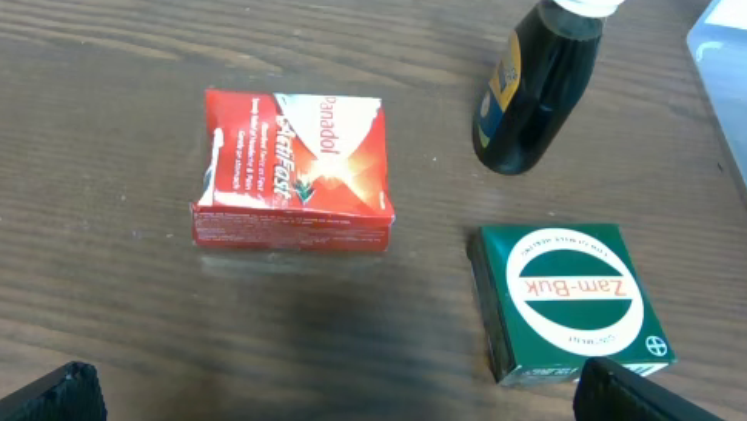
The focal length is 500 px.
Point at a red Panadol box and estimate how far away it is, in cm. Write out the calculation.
Location: (294, 179)
Edges: (210, 167), (385, 176)
Size in pixels = sqrt((385 - 210)^2 + (176 - 167)^2) = 175 px
Physical size ≈ 7.5 cm
Distance = focal length * physical size / size in pixels = 500 * 7.5 / 175 = 21.4 cm
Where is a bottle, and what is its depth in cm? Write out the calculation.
Location: (541, 77)
Edges: (513, 31), (592, 69)
Size in pixels = sqrt((592 - 513)^2 + (69 - 31)^2) = 88 px
Physical size ≈ 3.8 cm
Distance = focal length * physical size / size in pixels = 500 * 3.8 / 88 = 21.6 cm
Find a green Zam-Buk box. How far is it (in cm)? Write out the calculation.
Location: (567, 313)
Edges: (481, 307), (645, 294)
Size in pixels = sqrt((645 - 481)^2 + (307 - 294)^2) = 165 px
Physical size ≈ 6.5 cm
Distance = focal length * physical size / size in pixels = 500 * 6.5 / 165 = 19.7 cm
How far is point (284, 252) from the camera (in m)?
0.230
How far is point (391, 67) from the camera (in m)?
0.308
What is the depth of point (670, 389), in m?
0.208
